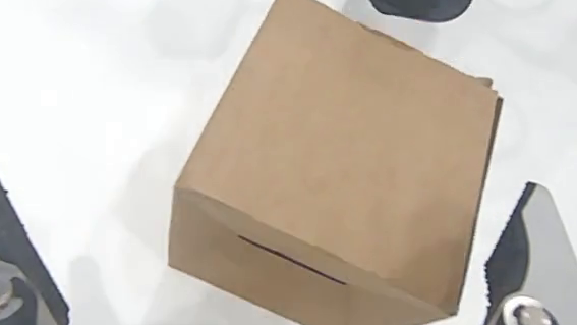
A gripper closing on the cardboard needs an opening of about 81 mm.
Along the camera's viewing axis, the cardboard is 133 mm out.
